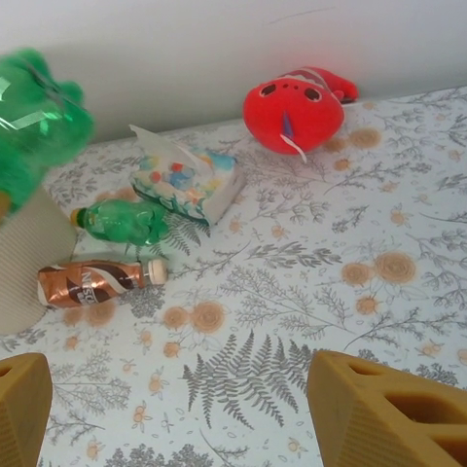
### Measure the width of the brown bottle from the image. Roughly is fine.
approx. 5 cm

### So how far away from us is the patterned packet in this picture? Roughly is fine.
approx. 51 cm

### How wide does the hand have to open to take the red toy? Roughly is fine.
approx. 12 cm

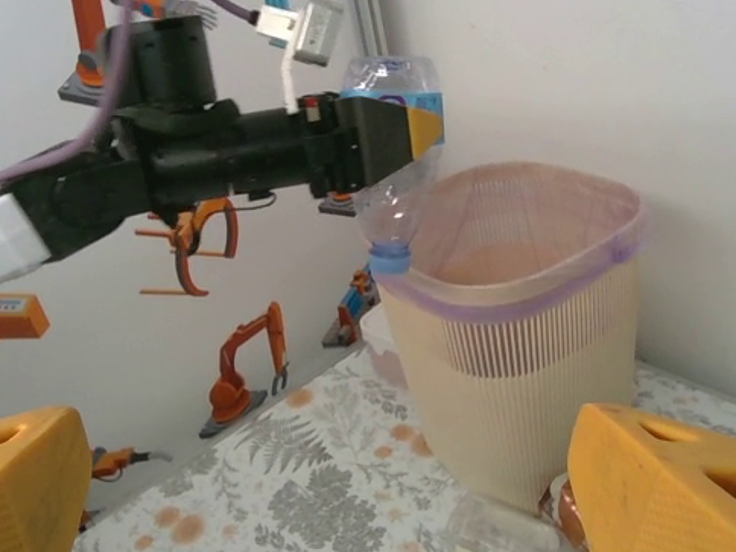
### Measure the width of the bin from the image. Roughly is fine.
approx. 24 cm

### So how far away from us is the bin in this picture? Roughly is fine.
approx. 53 cm

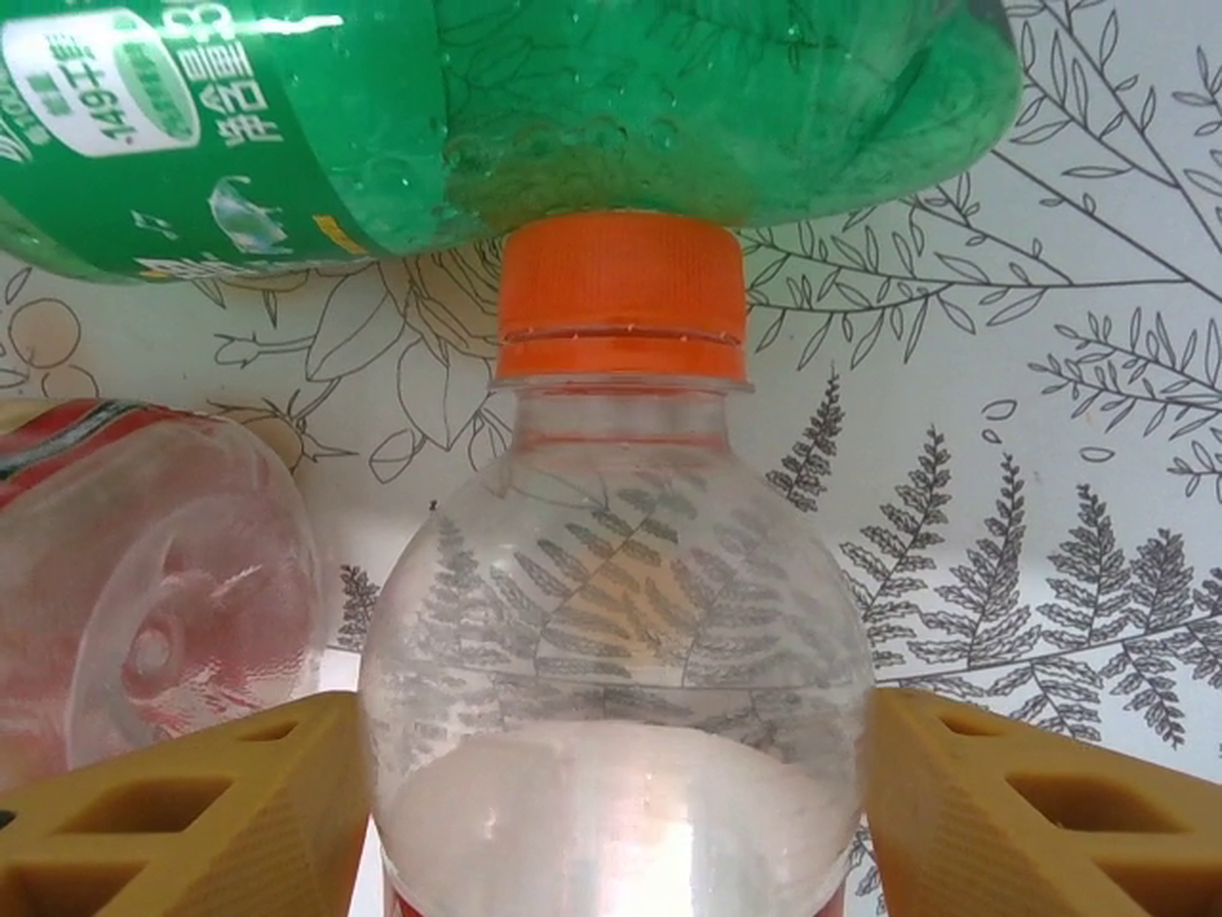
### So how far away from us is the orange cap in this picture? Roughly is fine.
approx. 8 cm

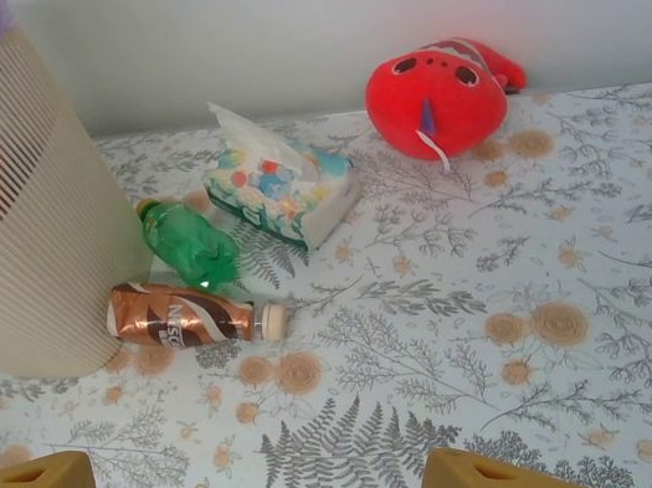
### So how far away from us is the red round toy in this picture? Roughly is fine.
approx. 43 cm

